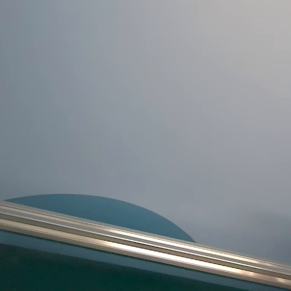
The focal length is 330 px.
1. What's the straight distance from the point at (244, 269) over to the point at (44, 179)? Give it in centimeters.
Looks like 35.2 centimeters.
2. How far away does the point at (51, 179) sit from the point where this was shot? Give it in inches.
I'd say 22.2 inches.
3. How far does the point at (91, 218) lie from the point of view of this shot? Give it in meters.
The camera is 0.582 meters from the point at (91, 218).
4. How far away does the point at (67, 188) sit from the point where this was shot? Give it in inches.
About 22.3 inches from the camera.
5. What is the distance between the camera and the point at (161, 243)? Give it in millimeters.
539 millimeters.
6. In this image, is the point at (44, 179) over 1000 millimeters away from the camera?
Nope.
